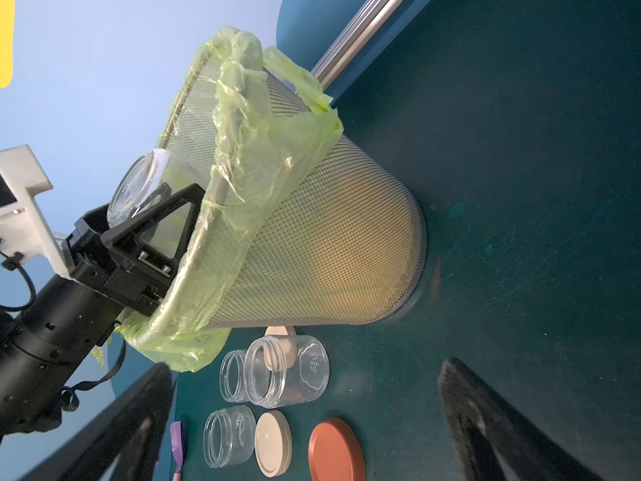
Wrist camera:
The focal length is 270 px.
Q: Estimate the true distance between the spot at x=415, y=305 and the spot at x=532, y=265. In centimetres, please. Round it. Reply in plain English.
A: ~12 centimeters
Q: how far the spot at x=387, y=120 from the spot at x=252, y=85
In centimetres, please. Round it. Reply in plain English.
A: It's about 33 centimeters.
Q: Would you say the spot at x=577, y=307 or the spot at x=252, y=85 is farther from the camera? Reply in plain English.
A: I think the spot at x=577, y=307.
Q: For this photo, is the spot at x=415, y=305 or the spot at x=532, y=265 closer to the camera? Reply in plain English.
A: The spot at x=532, y=265, by the look of it.
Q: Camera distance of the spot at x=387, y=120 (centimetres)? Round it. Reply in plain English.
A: Close to 43 centimeters.
